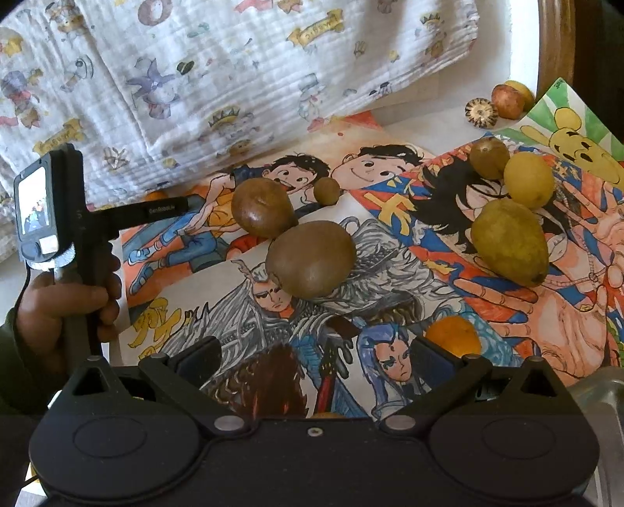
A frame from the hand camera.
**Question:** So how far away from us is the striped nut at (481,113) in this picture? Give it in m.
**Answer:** About 0.327 m from the camera.

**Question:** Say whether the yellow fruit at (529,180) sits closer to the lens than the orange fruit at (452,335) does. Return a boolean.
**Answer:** False

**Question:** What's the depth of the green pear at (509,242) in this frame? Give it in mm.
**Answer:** Somewhere near 162 mm.

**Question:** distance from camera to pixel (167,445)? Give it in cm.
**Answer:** It's 4.4 cm away.

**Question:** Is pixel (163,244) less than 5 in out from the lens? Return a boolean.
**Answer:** False

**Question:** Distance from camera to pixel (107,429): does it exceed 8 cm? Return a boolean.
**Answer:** False

